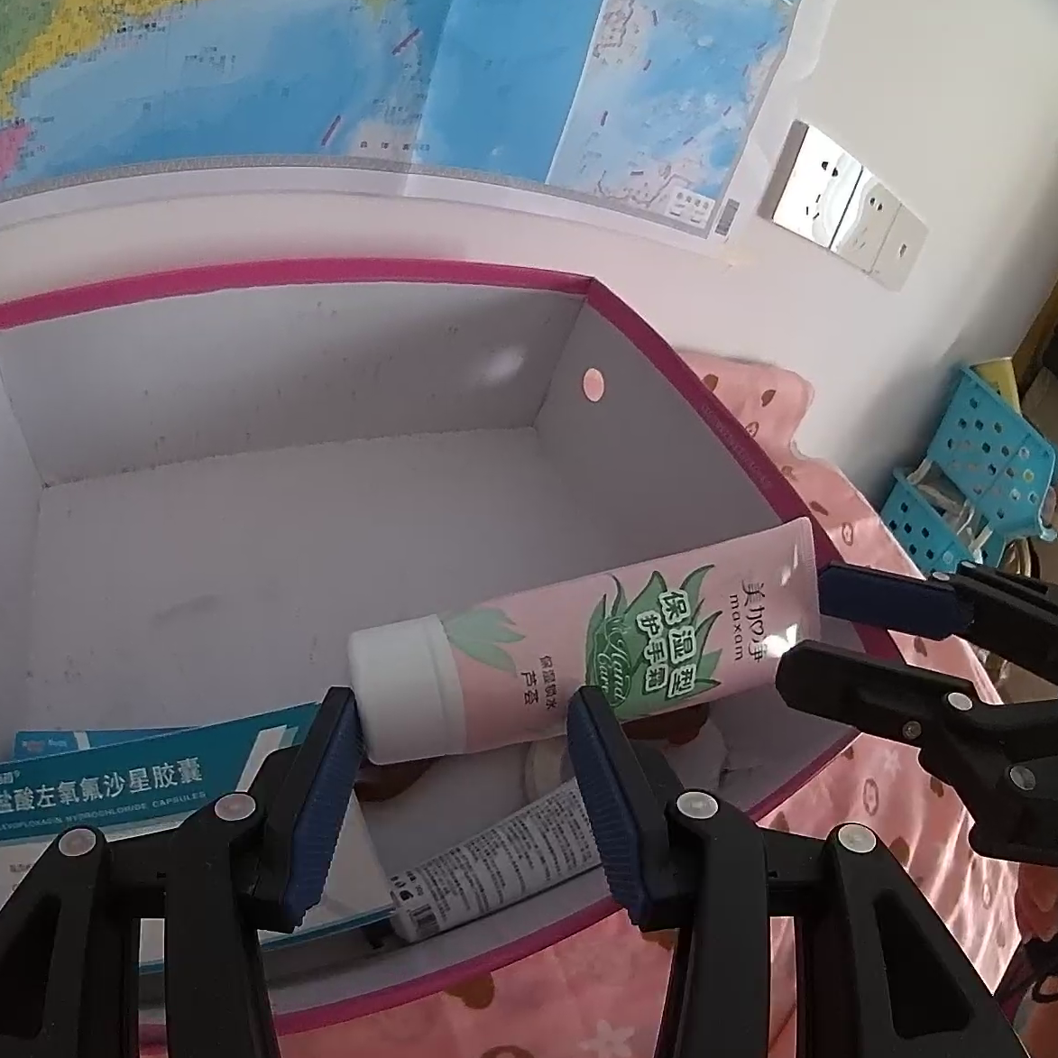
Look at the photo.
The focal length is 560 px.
Q1. teleop here, will the white cap at (402, 666) fit between the pads at 0.9 cm open?
A1. Nope

Q2. Estimate depth: the map. A rough figure will do.
A2. The camera is 20 cm from the map.

Q3. Report the depth value at the pink hand cream tube. A rough figure will do.
A3. 13 cm or so.

